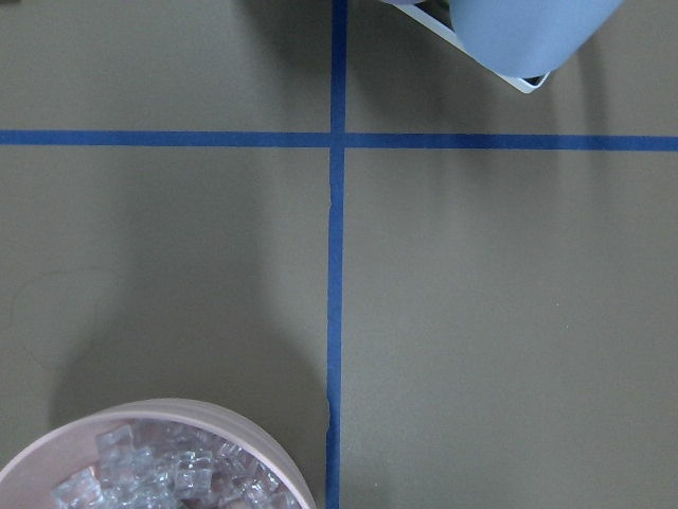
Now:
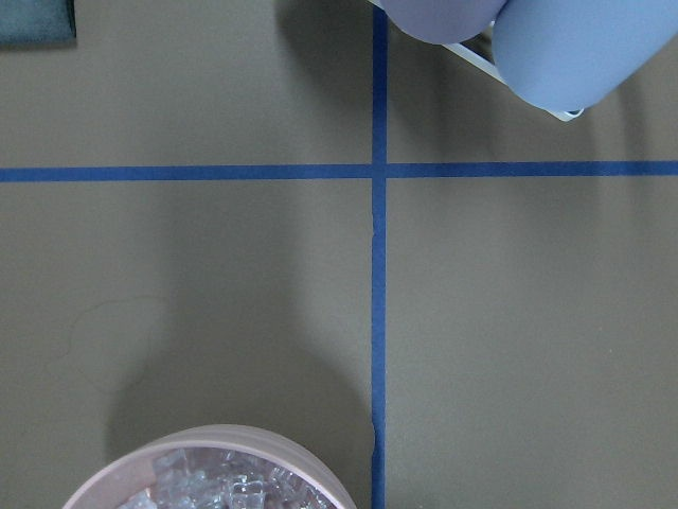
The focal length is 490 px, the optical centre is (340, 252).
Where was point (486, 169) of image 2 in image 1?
[446, 140]
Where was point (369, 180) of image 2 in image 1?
[327, 150]
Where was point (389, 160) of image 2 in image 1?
[347, 129]
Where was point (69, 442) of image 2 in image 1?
[11, 419]
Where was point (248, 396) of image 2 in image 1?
[200, 371]
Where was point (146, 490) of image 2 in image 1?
[90, 468]
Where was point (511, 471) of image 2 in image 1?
[467, 448]
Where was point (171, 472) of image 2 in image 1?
[115, 449]
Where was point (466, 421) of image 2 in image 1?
[423, 397]
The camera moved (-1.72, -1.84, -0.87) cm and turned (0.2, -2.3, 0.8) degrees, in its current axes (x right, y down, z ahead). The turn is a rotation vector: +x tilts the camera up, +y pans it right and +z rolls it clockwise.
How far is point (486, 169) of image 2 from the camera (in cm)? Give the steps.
Same point in image 1: (446, 140)
Lens distortion: small
With the camera's turn undone = (446, 140) rotated by (-0.2, 2.3, -0.8) degrees = (465, 139)
Parallax in y = 139 - 169 = -30 px
Pixels from centre = 139 - 252 = -113 px
Depth = (focal length · move down - pixels from centre · move ahead) / parallax = (490 · (-1.84) - (-113) · (-0.87)) / (-30) = (-901.6 - 98.31) / (-30) = -999.91 / (-30) = 33.3 cm
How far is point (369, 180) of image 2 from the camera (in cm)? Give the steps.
Same point in image 1: (327, 150)
Lens distortion: small
With the camera's turn undone = (327, 150) rotated by (-0.2, 2.3, -0.8) degrees = (345, 152)
Parallax in y = 152 - 180 = -28 px
Pixels from centre = 152 - 252 = -100 px
Depth = (focal length · move down - pixels from centre · move ahead) / parallax = (490 · (-1.84) - (-100) · (-0.87)) / (-28) = (-901.6 - 87) / (-28) = -988.6 / (-28) = 35.3 cm
